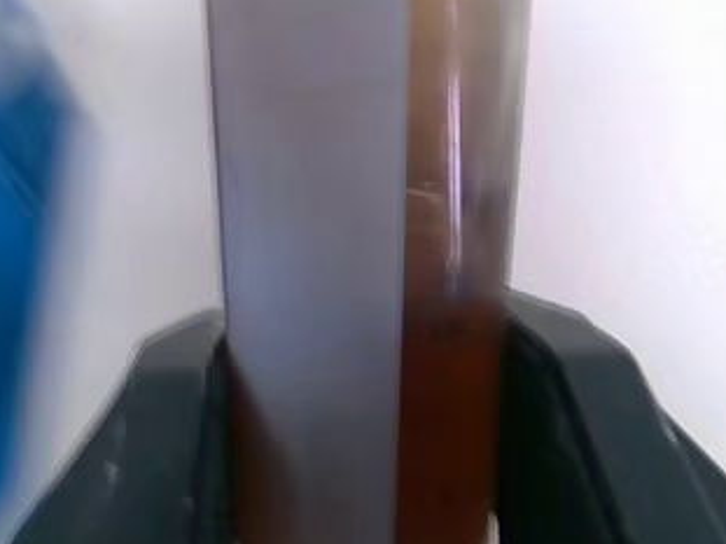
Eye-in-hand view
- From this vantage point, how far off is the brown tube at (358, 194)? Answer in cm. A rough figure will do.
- About 7 cm
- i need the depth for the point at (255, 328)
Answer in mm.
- About 77 mm
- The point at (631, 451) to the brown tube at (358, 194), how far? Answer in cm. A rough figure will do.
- About 3 cm
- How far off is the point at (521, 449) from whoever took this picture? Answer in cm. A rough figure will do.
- About 8 cm
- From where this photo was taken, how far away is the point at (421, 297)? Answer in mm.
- About 75 mm
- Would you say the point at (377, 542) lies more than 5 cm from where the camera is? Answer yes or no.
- Yes
